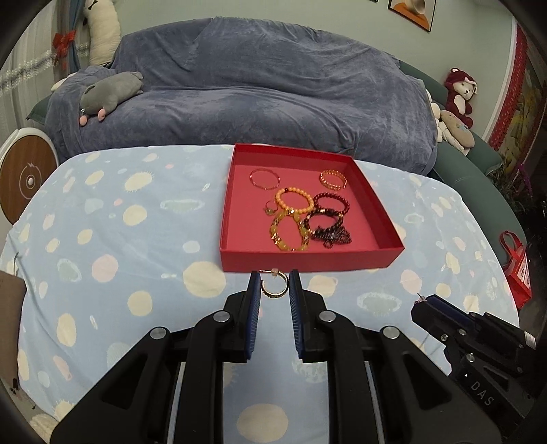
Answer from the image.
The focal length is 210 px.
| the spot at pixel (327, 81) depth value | 101 centimeters. |
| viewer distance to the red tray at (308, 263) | 24 centimeters. |
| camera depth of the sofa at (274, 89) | 101 centimeters. |
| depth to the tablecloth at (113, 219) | 27 centimeters. |
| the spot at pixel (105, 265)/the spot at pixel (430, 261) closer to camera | The spot at pixel (105, 265). |
